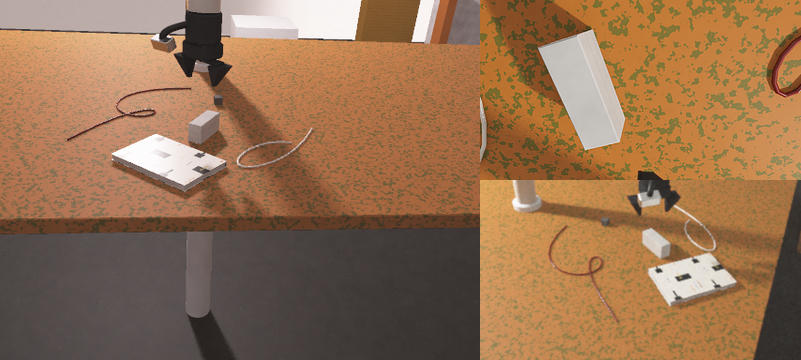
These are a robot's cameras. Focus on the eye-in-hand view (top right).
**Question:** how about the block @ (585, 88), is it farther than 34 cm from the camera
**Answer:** No.

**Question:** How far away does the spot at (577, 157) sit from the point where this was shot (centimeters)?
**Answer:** 23.3 cm.

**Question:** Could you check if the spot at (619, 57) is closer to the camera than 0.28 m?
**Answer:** Yes.

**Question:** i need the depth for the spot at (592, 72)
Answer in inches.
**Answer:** 6.1 in.

